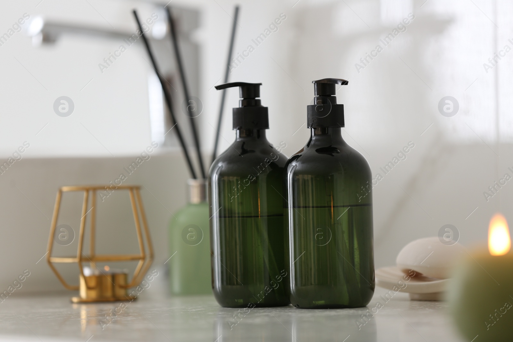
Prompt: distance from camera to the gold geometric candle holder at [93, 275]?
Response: 0.872 metres

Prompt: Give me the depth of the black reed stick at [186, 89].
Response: 0.958 metres

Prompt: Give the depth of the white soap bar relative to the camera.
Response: 0.750 metres

